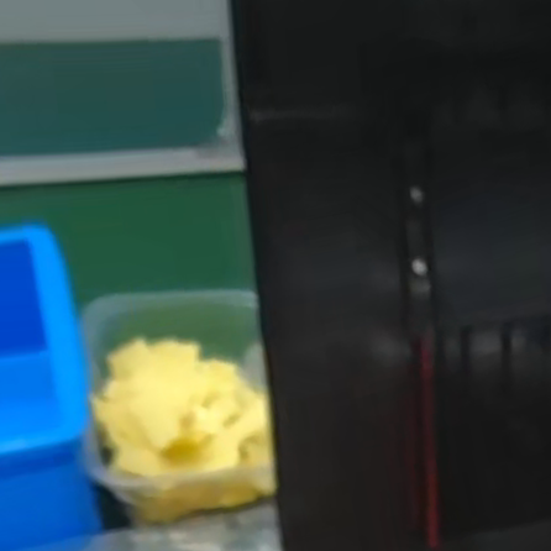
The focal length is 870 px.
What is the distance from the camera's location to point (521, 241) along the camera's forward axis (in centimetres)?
35.8

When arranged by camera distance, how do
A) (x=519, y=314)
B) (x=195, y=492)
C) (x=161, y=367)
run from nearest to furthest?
(x=519, y=314) → (x=195, y=492) → (x=161, y=367)

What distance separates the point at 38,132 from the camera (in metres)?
1.126

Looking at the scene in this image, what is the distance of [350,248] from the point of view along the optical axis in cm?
34.1

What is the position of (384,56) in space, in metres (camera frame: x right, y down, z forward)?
(0.041, -0.080, 0.333)

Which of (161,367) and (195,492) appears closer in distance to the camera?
(195,492)

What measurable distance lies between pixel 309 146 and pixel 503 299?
102mm

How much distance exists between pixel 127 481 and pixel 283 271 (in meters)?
0.148

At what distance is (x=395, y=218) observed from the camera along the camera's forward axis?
0.342m

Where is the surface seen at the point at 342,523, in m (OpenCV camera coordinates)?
(0.028, 0.103, 0.355)

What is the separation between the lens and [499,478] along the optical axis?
36.7 centimetres

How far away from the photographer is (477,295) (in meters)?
0.354

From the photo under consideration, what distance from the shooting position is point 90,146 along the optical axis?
3.685ft

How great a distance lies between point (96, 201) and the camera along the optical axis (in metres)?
1.134

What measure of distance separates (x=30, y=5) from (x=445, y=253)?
4.923 ft

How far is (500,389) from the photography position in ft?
1.197

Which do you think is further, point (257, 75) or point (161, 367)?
point (161, 367)

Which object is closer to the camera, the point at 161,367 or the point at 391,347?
the point at 391,347

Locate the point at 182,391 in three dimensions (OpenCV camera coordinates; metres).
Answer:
(-0.051, 0.065, 0.492)

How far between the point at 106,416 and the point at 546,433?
0.231m

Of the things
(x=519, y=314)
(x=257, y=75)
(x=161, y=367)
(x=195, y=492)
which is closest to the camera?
(x=257, y=75)

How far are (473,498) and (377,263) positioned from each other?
0.369 feet

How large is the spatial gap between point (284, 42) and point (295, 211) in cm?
5.9
